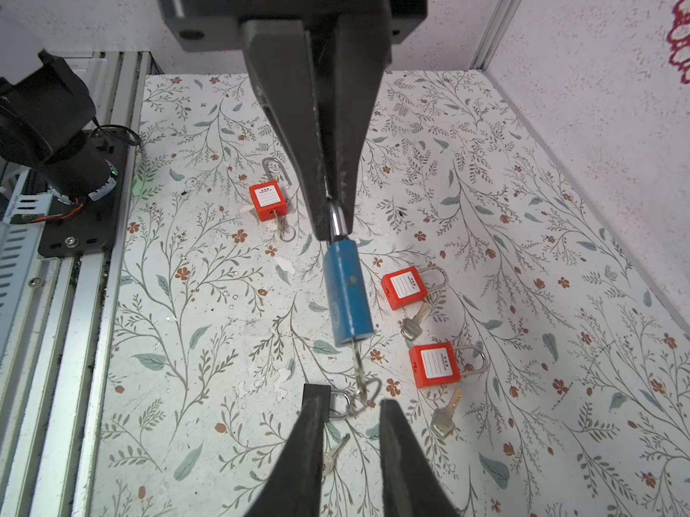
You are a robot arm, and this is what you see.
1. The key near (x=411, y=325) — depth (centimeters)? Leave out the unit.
34.8
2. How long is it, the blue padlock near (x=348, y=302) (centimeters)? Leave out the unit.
5.2
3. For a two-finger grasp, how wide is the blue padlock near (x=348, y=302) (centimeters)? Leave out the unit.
1.4
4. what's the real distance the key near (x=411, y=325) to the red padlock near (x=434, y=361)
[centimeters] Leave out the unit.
4.7
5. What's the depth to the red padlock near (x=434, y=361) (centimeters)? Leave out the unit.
31.4
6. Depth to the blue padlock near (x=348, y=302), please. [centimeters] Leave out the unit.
10.4
